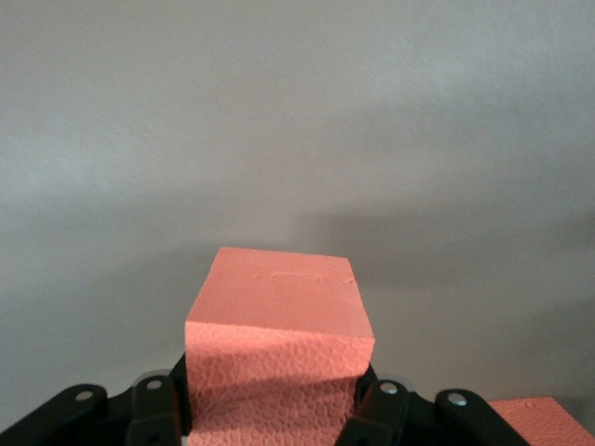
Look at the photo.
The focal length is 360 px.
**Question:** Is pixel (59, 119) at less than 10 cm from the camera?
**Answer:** no

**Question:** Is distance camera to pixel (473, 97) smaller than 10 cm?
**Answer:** no

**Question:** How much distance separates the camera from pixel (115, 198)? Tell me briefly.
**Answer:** Pixel (115, 198) sits about 24.5 cm away.

